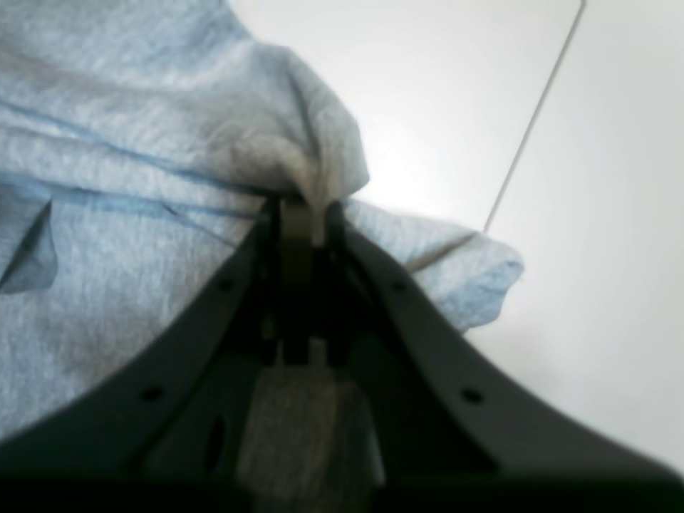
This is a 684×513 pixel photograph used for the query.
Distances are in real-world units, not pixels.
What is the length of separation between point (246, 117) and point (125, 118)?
0.135ft

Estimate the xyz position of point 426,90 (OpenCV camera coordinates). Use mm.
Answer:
(31, -62, 149)

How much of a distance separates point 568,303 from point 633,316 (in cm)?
2.5

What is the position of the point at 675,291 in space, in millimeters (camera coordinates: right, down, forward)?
(127, 13, 158)

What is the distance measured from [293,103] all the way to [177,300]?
81mm

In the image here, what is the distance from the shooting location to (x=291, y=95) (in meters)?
0.132

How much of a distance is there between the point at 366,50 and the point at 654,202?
121 millimetres

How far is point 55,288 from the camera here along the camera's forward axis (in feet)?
0.466

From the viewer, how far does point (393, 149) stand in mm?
151

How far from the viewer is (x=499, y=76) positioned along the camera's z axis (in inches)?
5.84

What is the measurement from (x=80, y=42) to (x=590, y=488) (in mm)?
179

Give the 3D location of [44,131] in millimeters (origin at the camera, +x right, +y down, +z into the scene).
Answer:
(-104, -44, 129)

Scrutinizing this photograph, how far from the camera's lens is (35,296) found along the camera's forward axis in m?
0.142

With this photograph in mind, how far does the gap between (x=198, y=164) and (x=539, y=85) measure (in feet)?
0.413

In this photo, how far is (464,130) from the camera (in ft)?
0.494

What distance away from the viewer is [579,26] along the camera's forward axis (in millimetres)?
146

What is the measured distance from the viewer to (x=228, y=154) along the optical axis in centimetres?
12.4

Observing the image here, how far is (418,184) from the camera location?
0.153 meters
